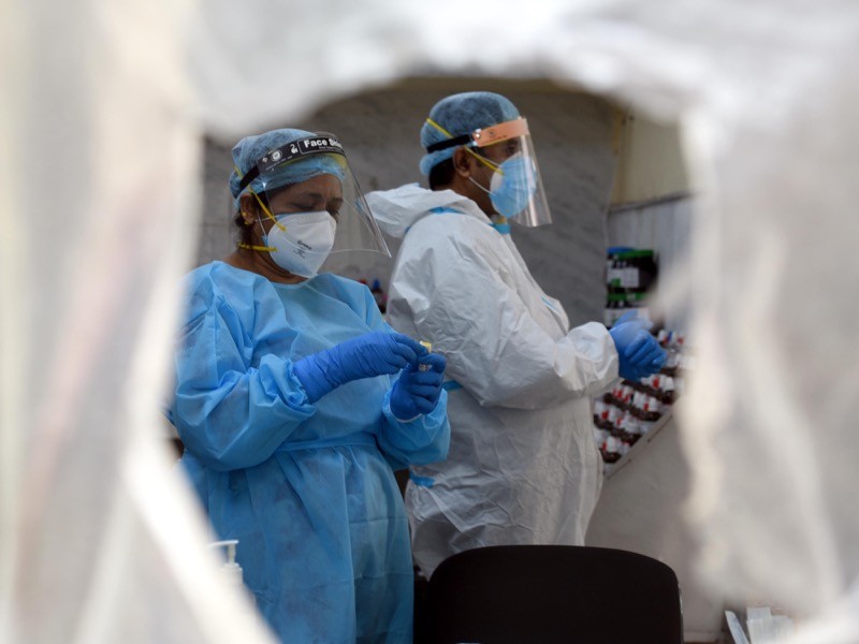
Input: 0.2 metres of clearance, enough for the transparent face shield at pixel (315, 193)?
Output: no
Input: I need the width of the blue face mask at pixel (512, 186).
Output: 0.13 metres
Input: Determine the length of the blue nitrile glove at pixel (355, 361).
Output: 0.21 metres
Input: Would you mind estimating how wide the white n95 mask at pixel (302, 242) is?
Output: 0.13 metres
